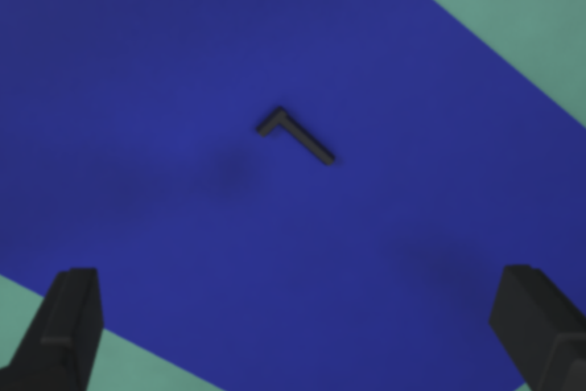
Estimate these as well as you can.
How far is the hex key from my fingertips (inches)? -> 4.2 inches
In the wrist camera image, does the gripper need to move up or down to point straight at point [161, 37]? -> up
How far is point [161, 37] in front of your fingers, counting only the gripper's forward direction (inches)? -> 4.4 inches
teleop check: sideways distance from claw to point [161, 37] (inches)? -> 1.8 inches left
